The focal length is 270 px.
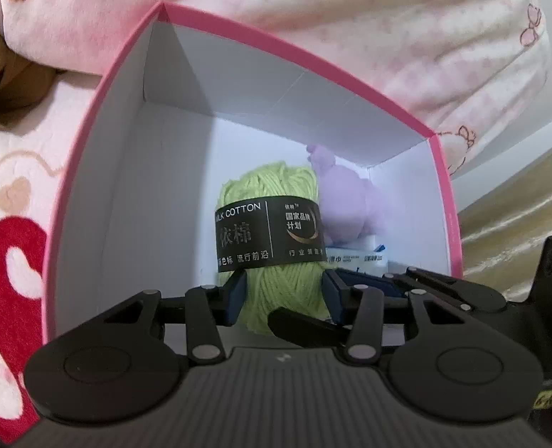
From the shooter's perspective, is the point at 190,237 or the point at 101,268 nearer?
the point at 101,268

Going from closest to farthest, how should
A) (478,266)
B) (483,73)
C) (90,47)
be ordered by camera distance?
(90,47), (483,73), (478,266)

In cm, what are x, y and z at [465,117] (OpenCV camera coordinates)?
(23.3, -13.0, 24.6)

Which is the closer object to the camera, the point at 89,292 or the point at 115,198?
the point at 89,292

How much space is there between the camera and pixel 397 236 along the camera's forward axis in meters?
0.27

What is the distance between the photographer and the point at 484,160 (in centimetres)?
66.2

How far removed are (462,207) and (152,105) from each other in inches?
37.05

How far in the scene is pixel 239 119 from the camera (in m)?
0.23

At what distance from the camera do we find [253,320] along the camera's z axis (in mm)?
146

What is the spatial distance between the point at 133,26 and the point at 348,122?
0.20 meters

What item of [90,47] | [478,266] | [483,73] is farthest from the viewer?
[478,266]

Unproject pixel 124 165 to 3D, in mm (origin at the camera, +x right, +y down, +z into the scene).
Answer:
(-119, -45, 181)

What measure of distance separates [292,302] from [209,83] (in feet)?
0.57

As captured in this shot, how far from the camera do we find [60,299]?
0.240 ft

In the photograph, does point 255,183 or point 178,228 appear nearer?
point 255,183

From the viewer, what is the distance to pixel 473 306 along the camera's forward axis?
130 millimetres

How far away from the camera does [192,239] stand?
19.7cm

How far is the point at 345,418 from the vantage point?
1.59 inches

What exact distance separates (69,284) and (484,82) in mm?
396

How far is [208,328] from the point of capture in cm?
7.2

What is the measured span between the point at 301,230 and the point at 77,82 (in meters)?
0.24

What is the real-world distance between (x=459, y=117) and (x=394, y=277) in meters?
0.23

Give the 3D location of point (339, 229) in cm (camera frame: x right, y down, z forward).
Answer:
(5.8, 0.5, 24.0)
